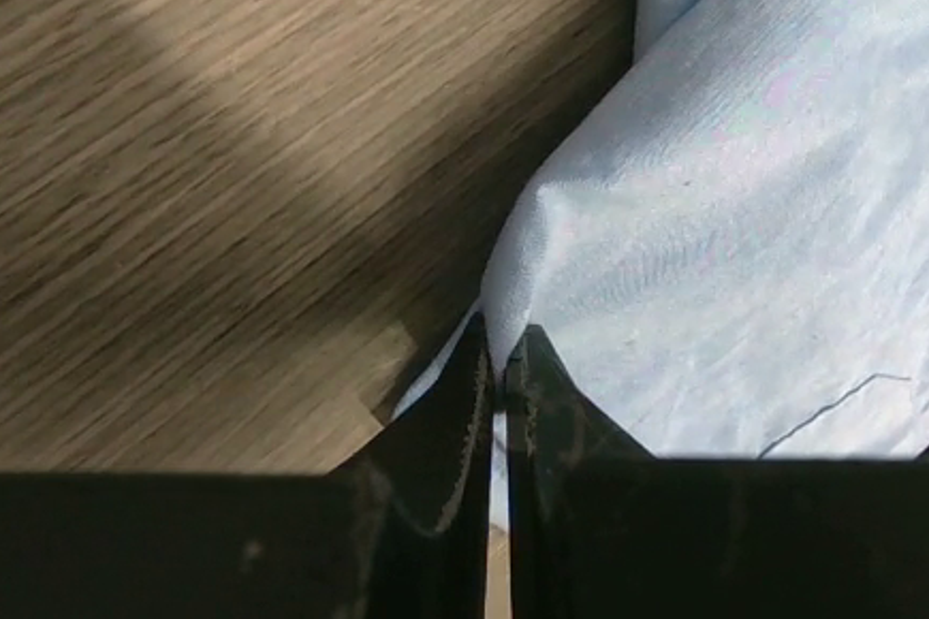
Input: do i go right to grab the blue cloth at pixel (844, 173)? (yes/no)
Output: yes
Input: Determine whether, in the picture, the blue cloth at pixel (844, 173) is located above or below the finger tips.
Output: The blue cloth at pixel (844, 173) appears above the finger tips in the picture.
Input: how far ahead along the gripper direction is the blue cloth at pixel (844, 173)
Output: Close to 2.0 inches.
